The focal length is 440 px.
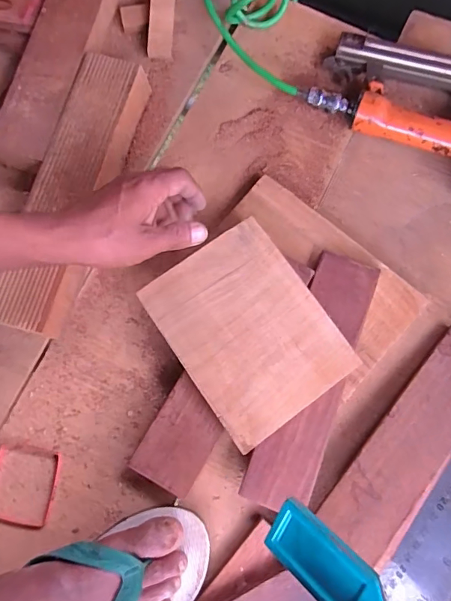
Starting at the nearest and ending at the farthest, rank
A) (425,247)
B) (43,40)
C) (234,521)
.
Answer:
(234,521) < (425,247) < (43,40)

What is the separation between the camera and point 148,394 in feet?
1.51

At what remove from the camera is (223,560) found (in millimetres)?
416

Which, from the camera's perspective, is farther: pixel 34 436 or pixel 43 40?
pixel 43 40

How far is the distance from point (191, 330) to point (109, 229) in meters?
0.13

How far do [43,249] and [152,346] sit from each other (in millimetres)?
163

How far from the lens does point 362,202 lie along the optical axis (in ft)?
1.64

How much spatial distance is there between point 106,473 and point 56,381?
0.361ft

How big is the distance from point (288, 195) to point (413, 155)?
15.2cm

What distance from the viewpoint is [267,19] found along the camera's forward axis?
1.836 ft

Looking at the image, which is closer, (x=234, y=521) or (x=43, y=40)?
(x=234, y=521)

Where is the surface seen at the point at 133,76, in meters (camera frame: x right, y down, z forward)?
(-0.102, -0.250, 0.500)

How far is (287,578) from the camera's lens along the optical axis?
388mm

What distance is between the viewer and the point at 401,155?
0.50m

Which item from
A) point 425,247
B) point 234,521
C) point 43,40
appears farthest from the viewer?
point 43,40

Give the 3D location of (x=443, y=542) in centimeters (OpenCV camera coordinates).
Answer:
(12.5, 13.9, 24.5)

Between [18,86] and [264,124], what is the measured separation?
28.6cm

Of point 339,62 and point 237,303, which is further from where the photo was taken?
point 339,62

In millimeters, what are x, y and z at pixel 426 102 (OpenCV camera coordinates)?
(241, -236, 521)

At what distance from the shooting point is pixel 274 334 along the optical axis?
0.43m

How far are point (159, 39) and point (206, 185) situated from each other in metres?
0.20

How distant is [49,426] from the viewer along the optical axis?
45.8cm

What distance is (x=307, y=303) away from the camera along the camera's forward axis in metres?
0.44
